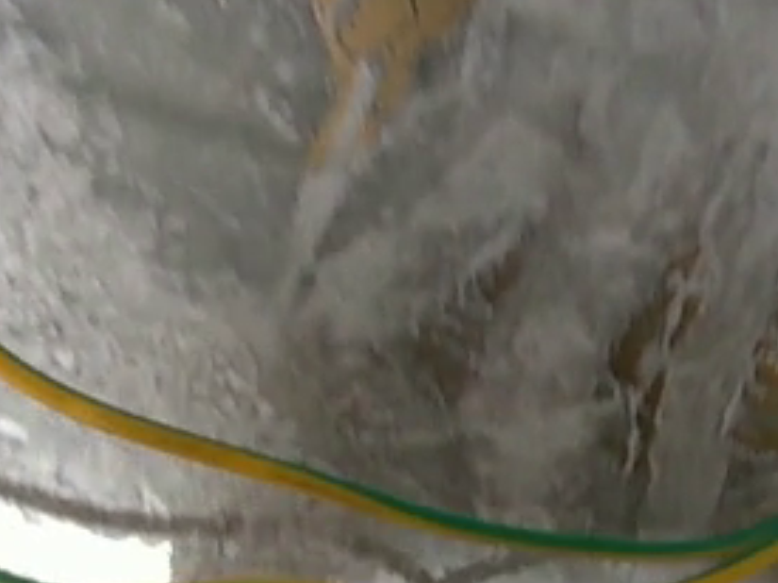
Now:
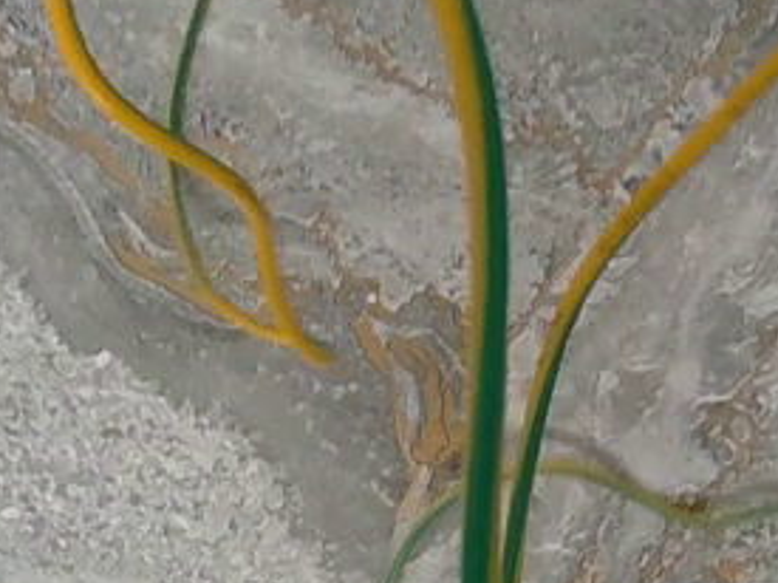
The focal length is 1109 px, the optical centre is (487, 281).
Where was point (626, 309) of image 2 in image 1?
out of view
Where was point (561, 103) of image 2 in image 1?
out of view
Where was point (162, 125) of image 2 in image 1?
out of view
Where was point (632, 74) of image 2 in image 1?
out of view
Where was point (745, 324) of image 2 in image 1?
out of view
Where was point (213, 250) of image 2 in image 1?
out of view
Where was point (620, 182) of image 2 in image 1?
out of view
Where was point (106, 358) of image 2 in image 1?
out of view
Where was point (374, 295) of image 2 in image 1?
out of view
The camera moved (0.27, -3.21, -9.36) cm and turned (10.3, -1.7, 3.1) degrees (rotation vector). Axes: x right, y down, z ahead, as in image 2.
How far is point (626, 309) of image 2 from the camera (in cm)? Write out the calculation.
Same point in image 1: out of view, so can't triangulate
Depth by eye: about 18.3 cm
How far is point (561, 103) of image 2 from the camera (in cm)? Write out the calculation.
Same point in image 1: out of view, so can't triangulate
Depth by eye: about 18.1 cm
